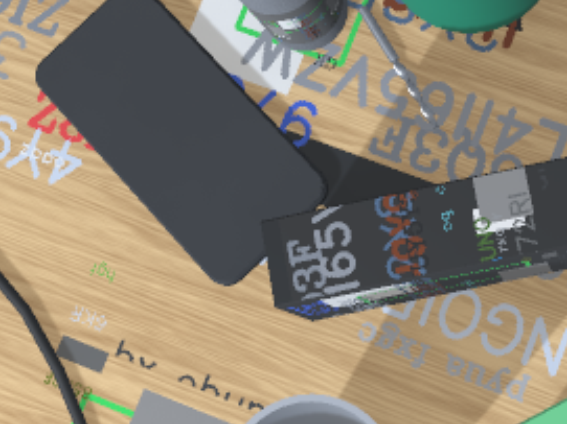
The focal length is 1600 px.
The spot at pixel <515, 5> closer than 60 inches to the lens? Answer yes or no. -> yes
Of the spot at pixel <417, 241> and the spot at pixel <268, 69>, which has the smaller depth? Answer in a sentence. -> It looks like the spot at pixel <417, 241> is nearer.
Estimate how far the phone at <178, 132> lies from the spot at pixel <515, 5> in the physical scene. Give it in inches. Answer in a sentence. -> It's about 6.9 inches.
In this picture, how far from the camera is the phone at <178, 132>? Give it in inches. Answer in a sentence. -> The depth is 30.8 inches.
